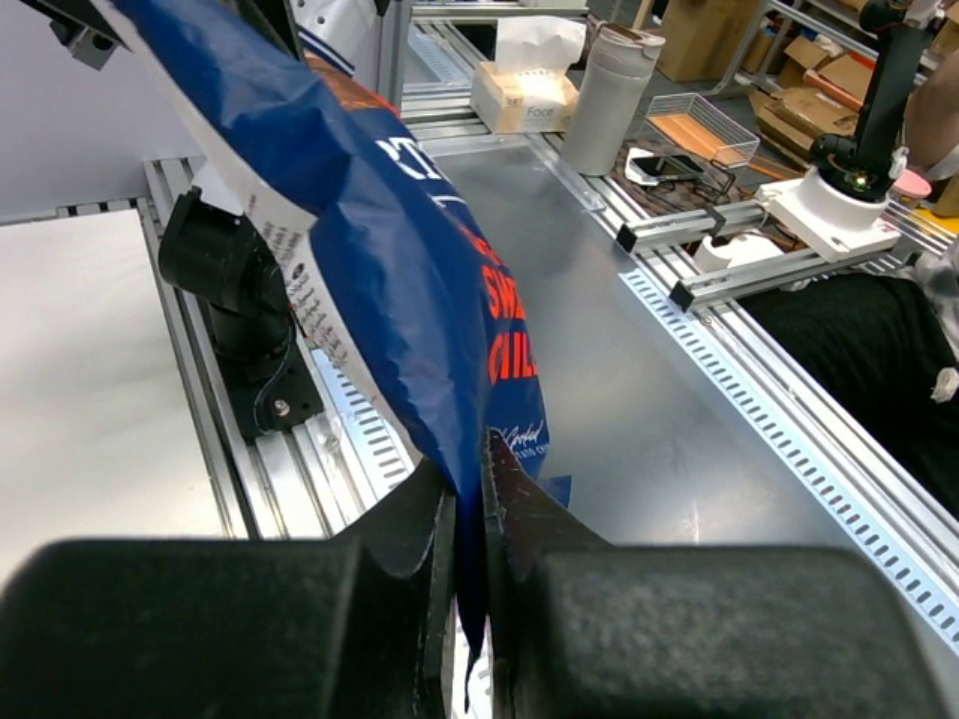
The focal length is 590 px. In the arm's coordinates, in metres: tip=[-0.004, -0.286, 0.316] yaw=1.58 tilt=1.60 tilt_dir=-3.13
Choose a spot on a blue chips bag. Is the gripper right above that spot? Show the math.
Blue chips bag: at (397, 285)
Going straight down, the gripper lands at: (474, 440)
Offset right in the picture ≈ -0.022 m
Offset up in the picture ≈ -0.005 m (as if seen from straight overhead; perspective puts the point's pixel above the landing spot)
Picture right, in the arm's axes = (cos(yaw), sin(yaw)) = (cos(1.58), sin(1.58)) = (-0.009, 1.000)
Picture up, in the arm's axes = (-sin(yaw), cos(yaw)) = (-1.000, -0.009)
Move = offset right * picture right + offset up * picture up = -0.022 * (-0.009, 1.000) + (-0.005) * (-1.000, -0.009) = (0.005, -0.022) m
Target = tip + move = (-0.004, -0.286) + (0.005, -0.022) = (0.001, -0.308) m
Distance to move = sqrt(0.005^2 + (-0.022)^2) = 0.023 m
Lined up (within 0.02 m)? 0.023 >= 0.02, so no
